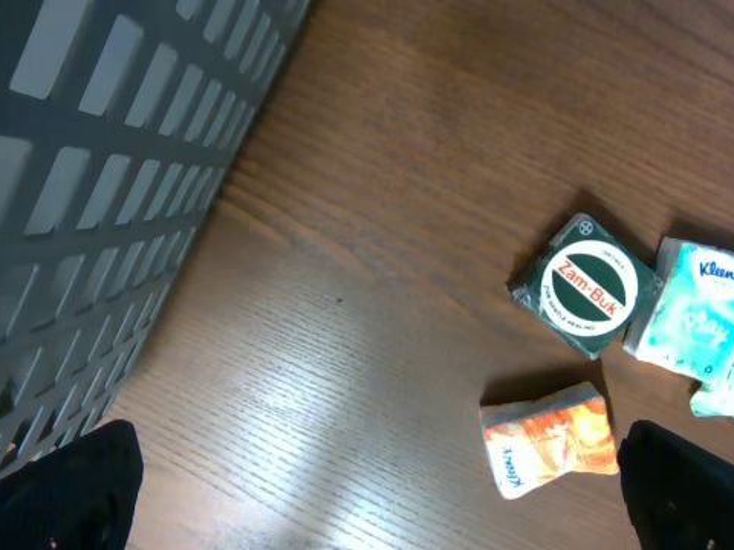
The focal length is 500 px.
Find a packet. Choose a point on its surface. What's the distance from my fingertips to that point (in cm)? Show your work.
Where the fingertips would meet: at (370, 451), depth ≈ 9.5 cm
Packet: at (546, 434), depth ≈ 28.8 cm
Forward = object depth − fingertip depth = 28.8 − 9.5 = 19.3 cm
Right of the fingertips ≈ 10.1 cm
Down from the fingertips ≈ 5.9 cm
Straight-line distance = √(forward² + right² + down²) = √(19.3² + 10.1² + 5.9²) = 22.6 cm
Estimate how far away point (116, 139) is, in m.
0.16
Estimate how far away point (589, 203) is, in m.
0.31
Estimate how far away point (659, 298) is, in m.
0.28
